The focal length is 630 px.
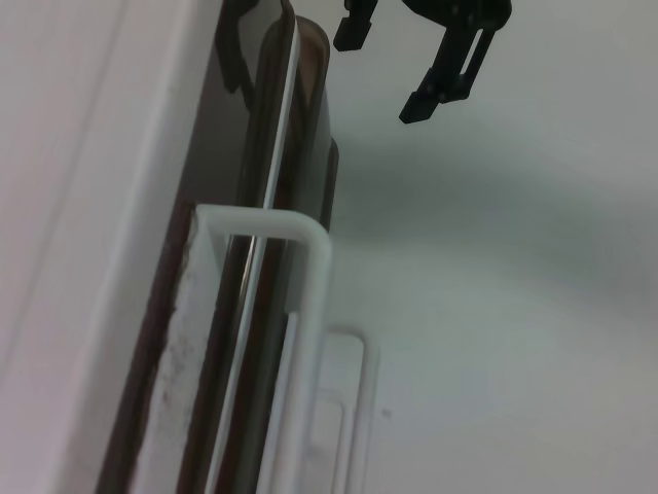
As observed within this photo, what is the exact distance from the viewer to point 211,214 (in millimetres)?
155

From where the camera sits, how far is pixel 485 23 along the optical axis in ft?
1.018

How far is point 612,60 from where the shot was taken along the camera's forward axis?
0.456m

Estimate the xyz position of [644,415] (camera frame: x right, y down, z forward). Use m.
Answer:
(0.191, 0.097, 0.385)

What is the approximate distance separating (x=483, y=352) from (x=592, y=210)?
0.123 metres

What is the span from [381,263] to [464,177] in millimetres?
85

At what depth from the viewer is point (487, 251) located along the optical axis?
16.44 inches

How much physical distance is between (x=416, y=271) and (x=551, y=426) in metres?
0.125

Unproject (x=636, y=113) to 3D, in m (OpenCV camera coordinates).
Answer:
(0.215, -0.098, 0.443)

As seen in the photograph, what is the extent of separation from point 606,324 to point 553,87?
171 mm

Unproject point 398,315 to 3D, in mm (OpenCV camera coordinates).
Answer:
(45, 39, 407)

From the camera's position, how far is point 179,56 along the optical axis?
121 mm

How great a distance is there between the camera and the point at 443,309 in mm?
407

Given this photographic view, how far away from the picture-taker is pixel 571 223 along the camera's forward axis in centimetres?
42.1

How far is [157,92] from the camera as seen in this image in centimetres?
11.7

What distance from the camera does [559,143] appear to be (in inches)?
17.28

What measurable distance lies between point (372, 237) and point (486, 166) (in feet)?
0.310

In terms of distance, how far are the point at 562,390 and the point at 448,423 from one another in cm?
7.3
